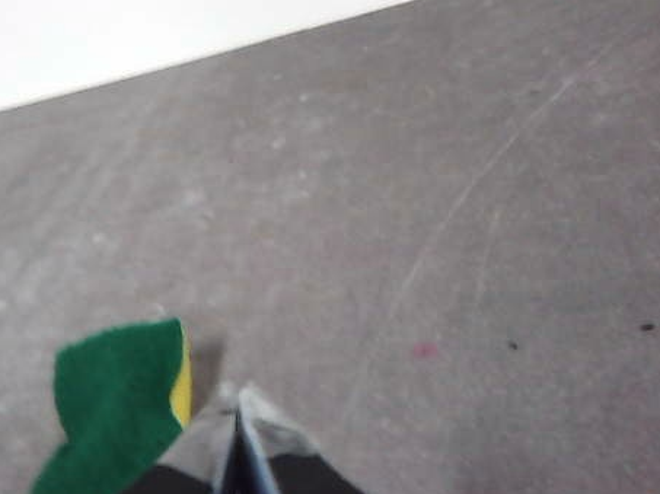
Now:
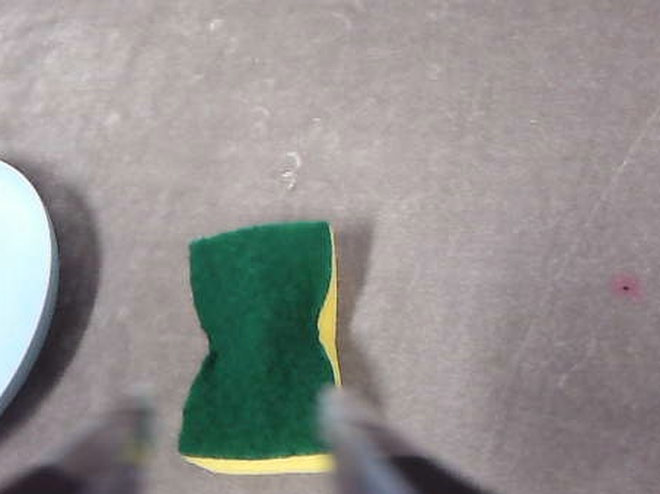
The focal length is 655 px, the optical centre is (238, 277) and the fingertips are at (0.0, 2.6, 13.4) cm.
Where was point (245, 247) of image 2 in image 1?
[106, 343]
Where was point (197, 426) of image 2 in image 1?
[45, 491]
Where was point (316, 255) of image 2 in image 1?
[169, 342]
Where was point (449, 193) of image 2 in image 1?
[283, 312]
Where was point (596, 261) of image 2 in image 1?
[399, 338]
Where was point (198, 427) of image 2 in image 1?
[46, 491]
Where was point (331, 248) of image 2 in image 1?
[183, 340]
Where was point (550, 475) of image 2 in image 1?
out of view
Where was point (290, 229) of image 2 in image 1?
[147, 327]
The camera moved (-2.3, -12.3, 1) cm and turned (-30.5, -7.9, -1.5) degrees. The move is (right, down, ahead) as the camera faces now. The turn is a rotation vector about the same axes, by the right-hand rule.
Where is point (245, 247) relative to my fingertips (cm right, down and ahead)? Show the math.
Match in image 1: (106, 343)
Lens distortion: small
Without the rotation = (106, 343) rotated by (30.5, 7.9, 1.5) degrees = (195, -26)
Parallax in y = -26 - 247 = -273 px
Pixels from centre = -26 - 277 = -303 px
Depth = (focal length * move down - pixels from centre * move ahead) / parallax = (655 * (-12.3) - (-303) * 1) / (-273) = (-8056.5 - (-303)) / (-273) = -7753.5 / (-273) = 28.4 cm
Right of the camera = (x - centre x) * depth / focal length = (245 - 238) * 28.4 / 655 = 0.3 cm
Down from the camera = (y - centre y) * depth / focal length = (247 - 277) * 28.4 / 655 = -1.3 cm
From the fingertips = (right, down, depth) - fingertips = (0.3, -1.3, 28.4) - (0.0, 2.6, 13.4) = (0.3, -3.9, 15.0) cm
Would the fingertips close on that exact spot? no
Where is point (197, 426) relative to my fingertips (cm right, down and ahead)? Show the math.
Match in image 1: (45, 491)
Lens distortion: small
Without the rotation = (45, 491) rotated by (30.5, 7.9, 1.5) degrees = (145, 128)
Parallax in y = 128 - 426 = -298 px
Pixels from centre = 128 - 277 = -149 px
Depth = (focal length * move down - pixels from centre * move ahead) / parallax = (655 * (-12.3) - (-149) * 1) / (-298) = (-8056.5 - (-149)) / (-298) = -7907.5 / (-298) = 26.5 cm
Right of the camera = (x - centre x) * depth / focal length = (197 - 238) * 26.5 / 655 = -1.7 cm
Down from the camera = (y - centre y) * depth / focal length = (426 - 277) * 26.5 / 655 = 6.0 cm
From the fingertips = (right, down, depth) - fingertips = (-1.7, 6.0, 26.5) - (0.0, 2.6, 13.4) = (-1.7, 3.4, 13.1) cm
Would the fingertips close on that exact spot? no
